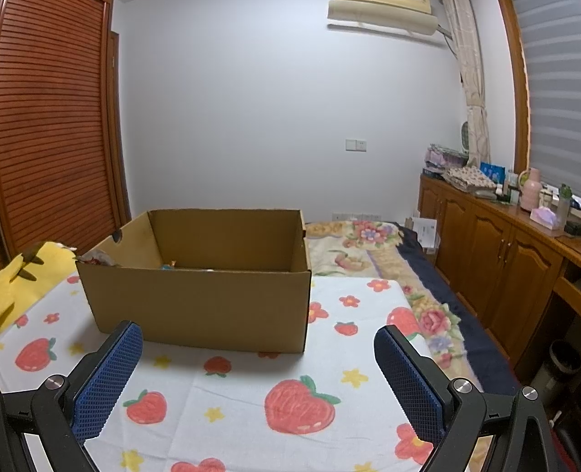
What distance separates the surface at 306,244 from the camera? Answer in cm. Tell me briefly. About 36 centimetres.
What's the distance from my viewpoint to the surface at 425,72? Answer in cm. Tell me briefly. Depth: 182 centimetres.
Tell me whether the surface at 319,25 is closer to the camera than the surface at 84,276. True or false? false
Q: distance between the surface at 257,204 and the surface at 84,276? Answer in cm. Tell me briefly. About 199 centimetres apart.
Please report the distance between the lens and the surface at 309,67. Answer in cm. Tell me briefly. Roughly 185 centimetres.
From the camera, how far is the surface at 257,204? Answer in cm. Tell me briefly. I'd say 226 centimetres.
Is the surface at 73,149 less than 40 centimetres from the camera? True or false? false
